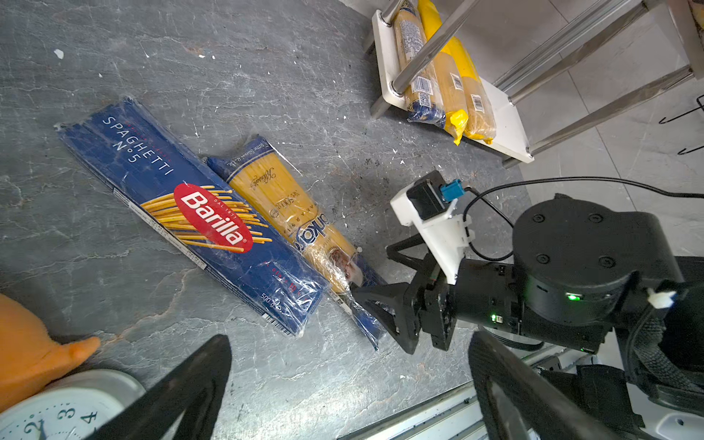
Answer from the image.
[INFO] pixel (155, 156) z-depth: 22 centimetres
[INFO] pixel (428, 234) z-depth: 22 centimetres
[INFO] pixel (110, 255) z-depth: 22 centimetres
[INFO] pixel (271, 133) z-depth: 34 centimetres
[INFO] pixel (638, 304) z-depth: 14 centimetres
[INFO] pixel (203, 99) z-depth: 31 centimetres
